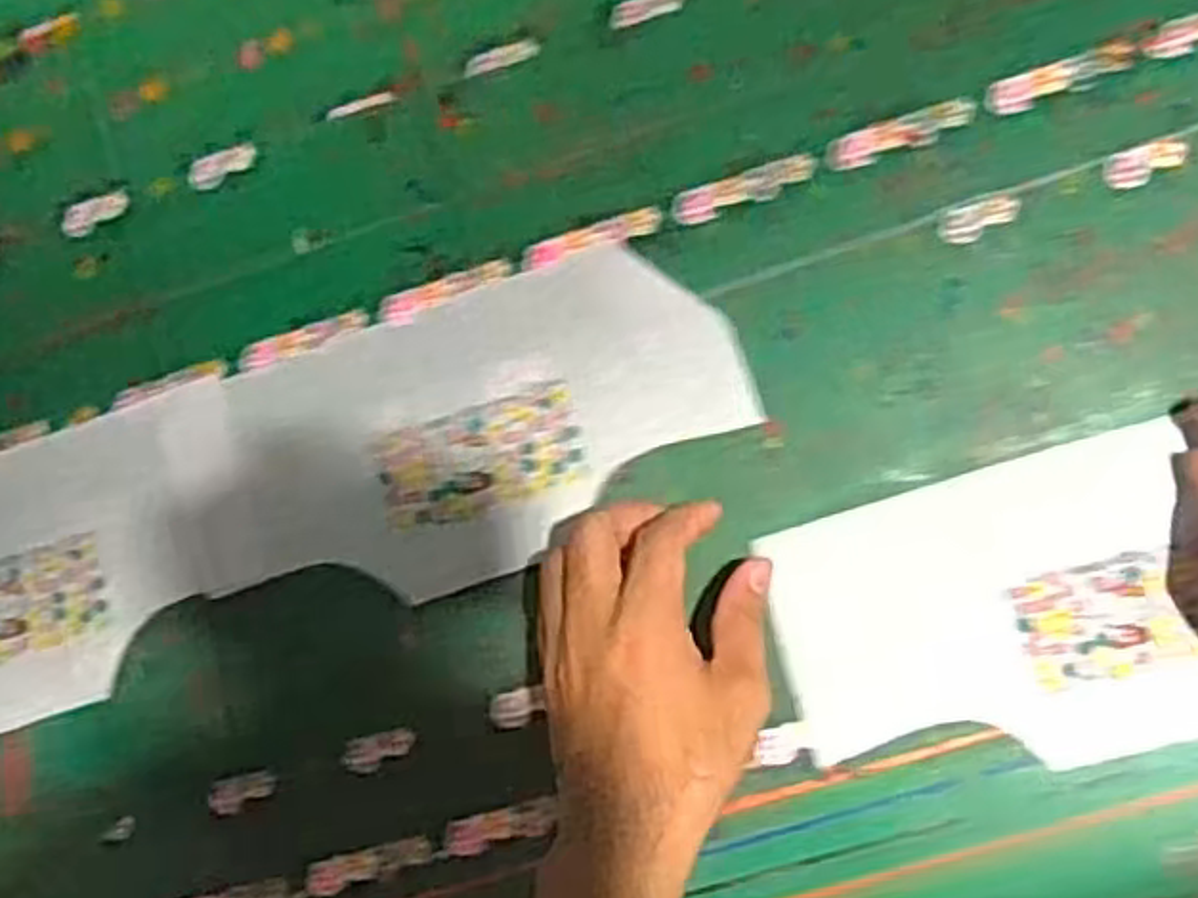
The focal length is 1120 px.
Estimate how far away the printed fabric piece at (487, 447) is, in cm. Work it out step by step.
Edges: (213, 536), (741, 347)
Physical size ≈ 26.6 cm
Size in pixels = √((741 - 213)² + (536 - 347)²) = 561 px
Distance from the camera = focal length · physical size / size in pixels = 1120 · 26.6 / 561 = 53.1 cm
